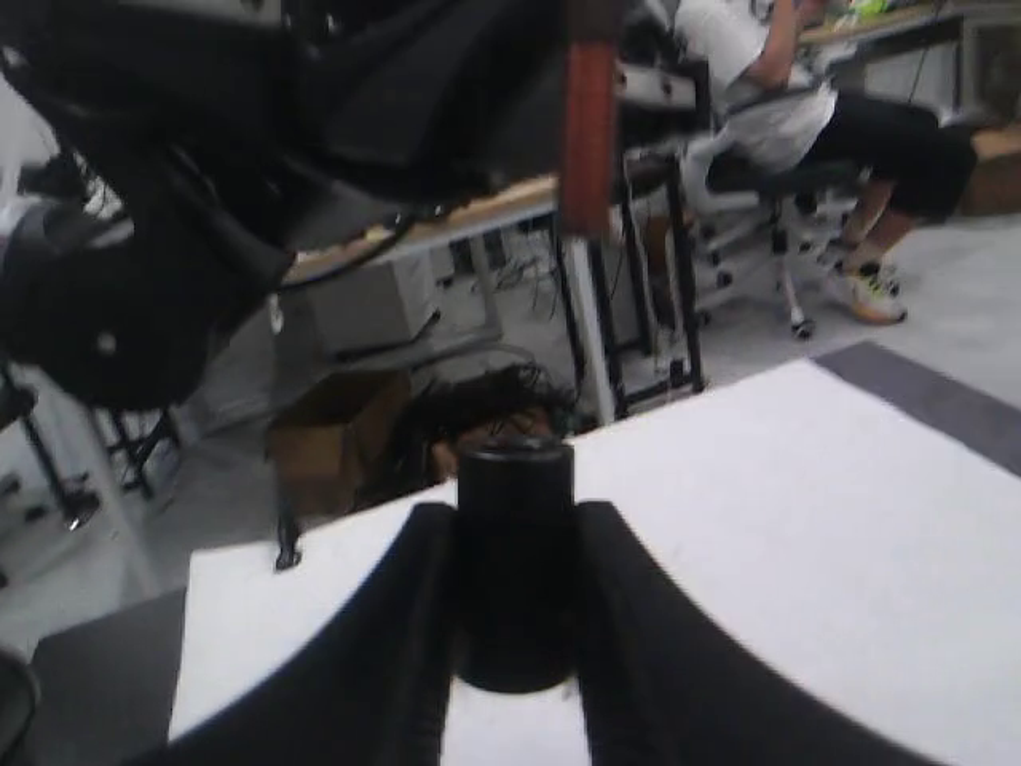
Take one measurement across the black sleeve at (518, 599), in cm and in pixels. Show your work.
Real size ≈ 3.4 cm
Endpoints: (518, 438), (518, 693)
Size in pixels = 693 - 438 = 255 px
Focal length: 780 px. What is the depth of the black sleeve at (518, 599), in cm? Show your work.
Depth = focal length · real size / size in pixels = 780 · 3.4 / 255 = 10.4 cm
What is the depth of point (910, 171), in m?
2.306
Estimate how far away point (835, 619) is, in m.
0.476
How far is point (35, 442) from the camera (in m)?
2.434
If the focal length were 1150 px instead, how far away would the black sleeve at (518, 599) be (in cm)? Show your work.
Depth = focal length · real size / size in pixels = 1150 · 3.4 / 255 = 15.3 cm
